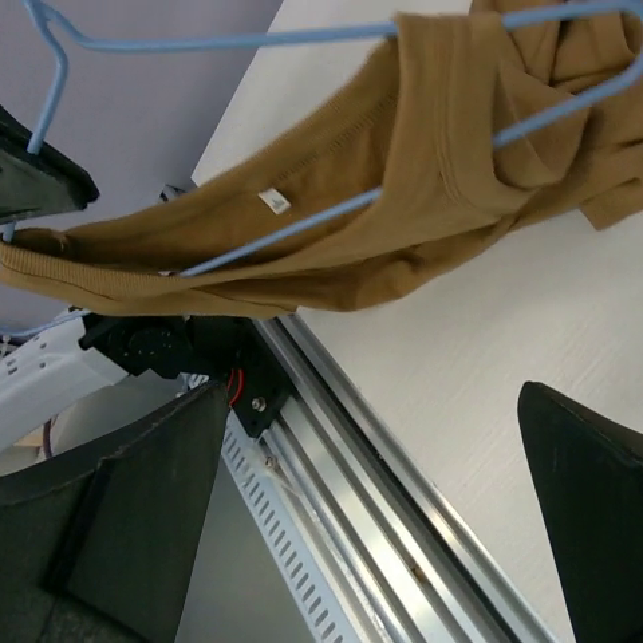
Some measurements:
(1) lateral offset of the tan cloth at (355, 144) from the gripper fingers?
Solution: Left 0.008 metres.
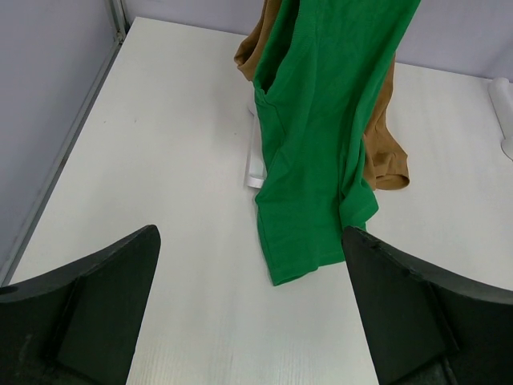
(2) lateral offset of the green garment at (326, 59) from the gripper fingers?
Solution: Right 0.085 metres.
